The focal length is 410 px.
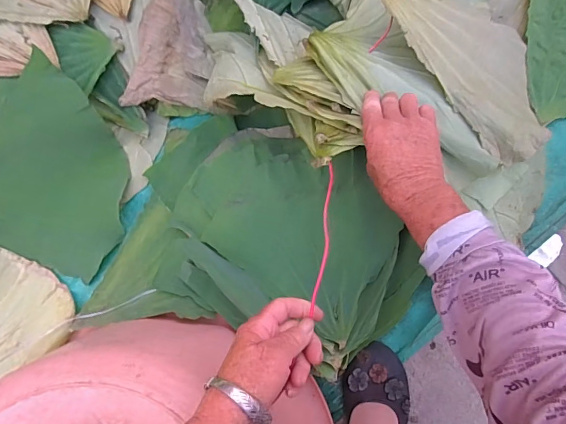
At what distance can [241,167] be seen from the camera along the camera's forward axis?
586 mm

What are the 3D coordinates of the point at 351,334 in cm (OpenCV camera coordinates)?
(8.5, 15.1, 48.8)

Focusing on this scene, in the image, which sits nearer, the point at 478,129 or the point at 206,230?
the point at 478,129

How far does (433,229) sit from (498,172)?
0.197 m

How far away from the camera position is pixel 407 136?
0.388 metres

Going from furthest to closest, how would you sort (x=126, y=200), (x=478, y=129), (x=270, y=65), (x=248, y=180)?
1. (x=126, y=200)
2. (x=248, y=180)
3. (x=270, y=65)
4. (x=478, y=129)

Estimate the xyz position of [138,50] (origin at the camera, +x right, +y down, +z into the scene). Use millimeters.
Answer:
(-199, -228, 648)

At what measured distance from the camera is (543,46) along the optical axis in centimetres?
57.8

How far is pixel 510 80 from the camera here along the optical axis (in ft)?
1.798

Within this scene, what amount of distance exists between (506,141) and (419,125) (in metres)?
0.154

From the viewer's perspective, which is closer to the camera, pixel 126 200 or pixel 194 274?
pixel 194 274

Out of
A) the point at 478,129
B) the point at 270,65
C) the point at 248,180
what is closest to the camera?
the point at 478,129

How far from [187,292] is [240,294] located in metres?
0.077

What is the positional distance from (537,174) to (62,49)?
2.262ft

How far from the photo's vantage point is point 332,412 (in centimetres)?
53.8

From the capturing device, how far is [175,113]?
0.662 metres

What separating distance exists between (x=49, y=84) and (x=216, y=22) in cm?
23.3

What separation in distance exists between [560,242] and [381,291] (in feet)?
0.889

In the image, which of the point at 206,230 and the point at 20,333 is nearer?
the point at 206,230

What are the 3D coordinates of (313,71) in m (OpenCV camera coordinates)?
(0.040, -0.163, 0.494)

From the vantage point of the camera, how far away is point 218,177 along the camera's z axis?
1.951ft

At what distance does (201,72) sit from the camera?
0.627 metres

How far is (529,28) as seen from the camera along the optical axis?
0.582 metres
